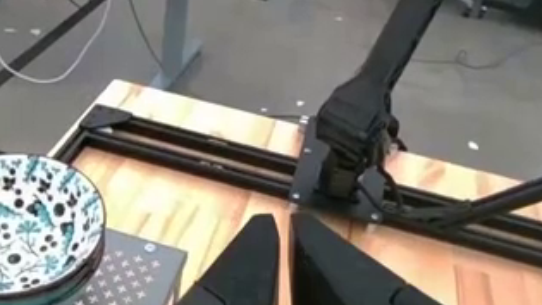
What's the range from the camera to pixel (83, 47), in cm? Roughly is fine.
approximately 265 centimeters
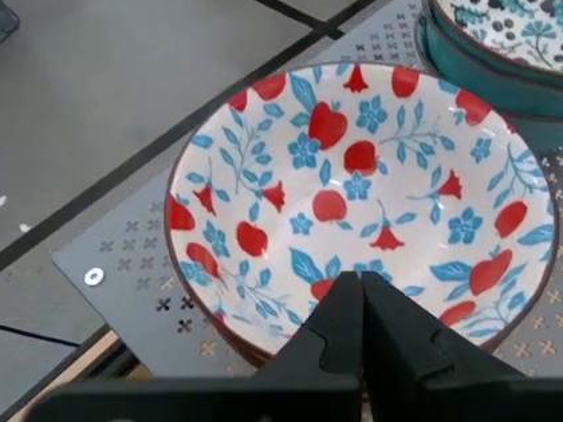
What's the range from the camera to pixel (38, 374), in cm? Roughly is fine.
approximately 125 centimeters
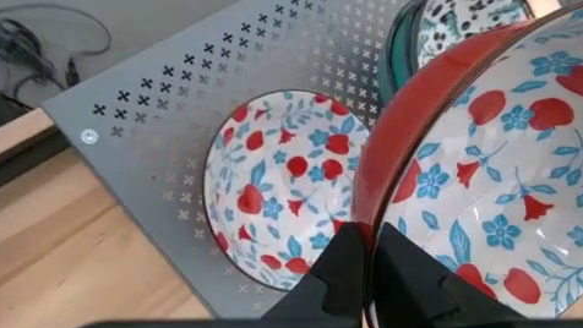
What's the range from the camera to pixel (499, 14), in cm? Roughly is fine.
approximately 29 centimeters
